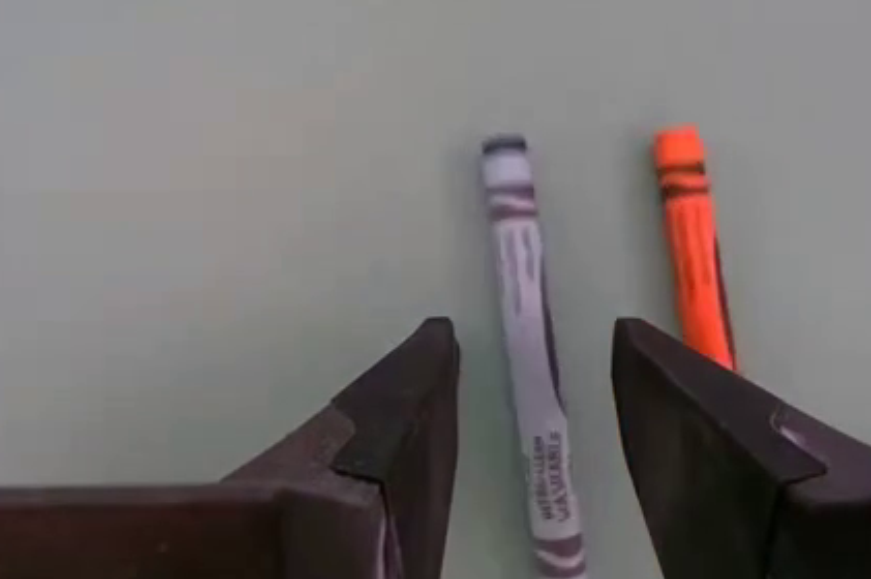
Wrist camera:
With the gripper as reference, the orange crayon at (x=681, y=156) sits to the right.
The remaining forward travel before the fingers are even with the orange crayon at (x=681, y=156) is 33 millimeters.
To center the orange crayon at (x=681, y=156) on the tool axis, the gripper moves 31 millimeters right and 25 millimeters up.
